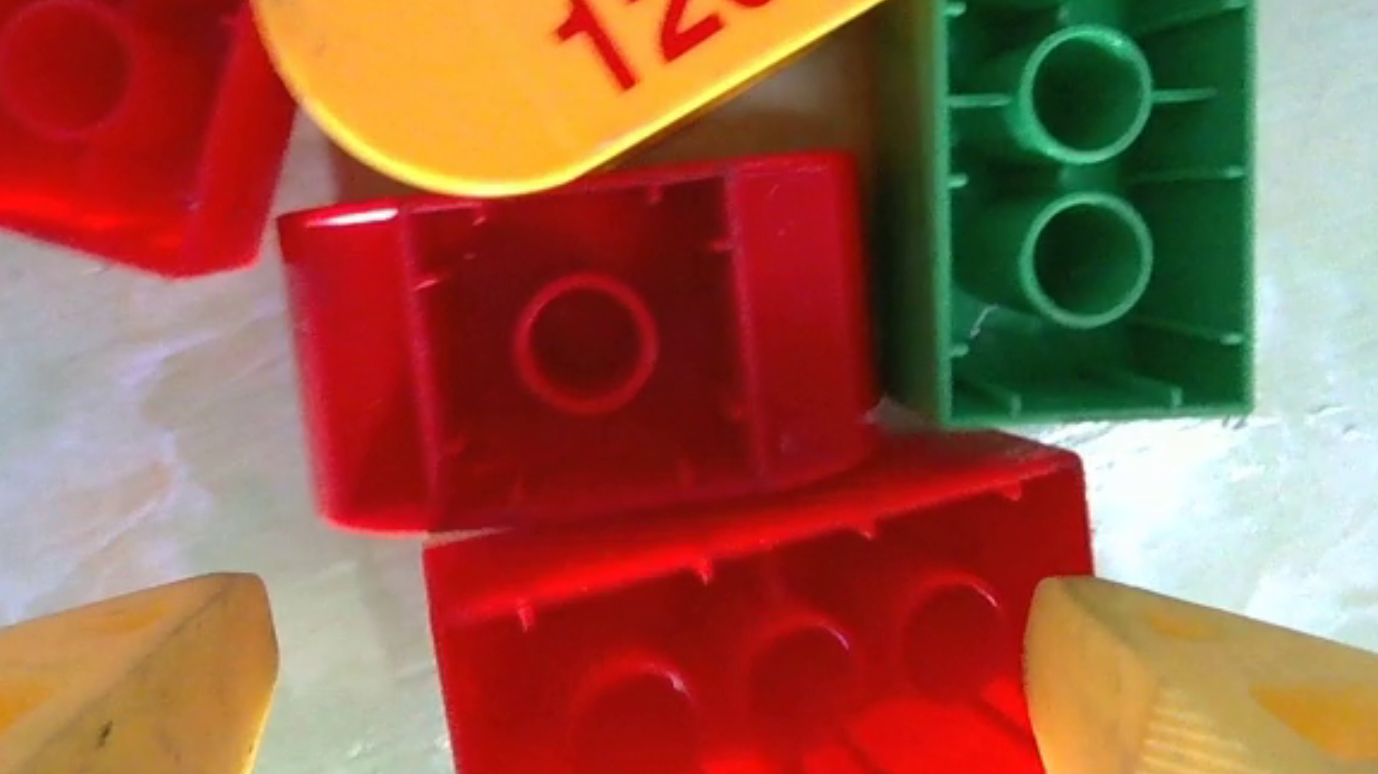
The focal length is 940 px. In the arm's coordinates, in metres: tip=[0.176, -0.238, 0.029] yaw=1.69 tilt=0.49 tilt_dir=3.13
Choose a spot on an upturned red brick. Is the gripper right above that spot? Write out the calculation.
Upturned red brick: at (756, 655)
Spot straight below the gripper: (645, 564)
Gap right in the picture: about 0.010 m
Gap up in the picture: about -0.006 m
Picture right, in the arm's axes = (cos(yaw), sin(yaw)) = (cos(1.69), sin(1.69)) = (-0.119, 0.993)
Picture up, in the arm's axes = (-sin(yaw), cos(yaw)) = (-0.993, -0.119)
Move = gap right * picture right + gap up * picture up = 0.010 * (-0.119, 0.993) + (-0.006) * (-0.993, -0.119) = (0.005, 0.011) m
Target = tip + move = (0.176, -0.238) + (0.005, 0.011) = (0.181, -0.227) m
Length of the move = sqrt(0.005^2 + 0.011^2) = 0.012 m
Lined up (within 0.02 m)? 0.012 < 0.02, so yes
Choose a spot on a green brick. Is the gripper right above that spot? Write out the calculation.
Green brick: at (1091, 104)
Spot straight below the gripper: (645, 564)
Gap right in the picture: about 0.045 m
Gap up in the picture: about 0.048 m
Picture right, in the arm's axes = (cos(yaw), sin(yaw)) = (cos(1.69), sin(1.69)) = (-0.119, 0.993)
Picture up, in the arm's axes = (-sin(yaw), cos(yaw)) = (-0.993, -0.119)
Move = gap right * picture right + gap up * picture up = 0.045 * (-0.119, 0.993) + 0.048 * (-0.993, -0.119) = (-0.053, 0.039) m
Target = tip + move = (0.176, -0.238) + (-0.053, 0.039) = (0.123, -0.199) m
Length of the move = sqrt((-0.053)^2 + 0.039^2) = 0.066 m
Lined up (within 0.02 m)? 0.066 >= 0.02, so no
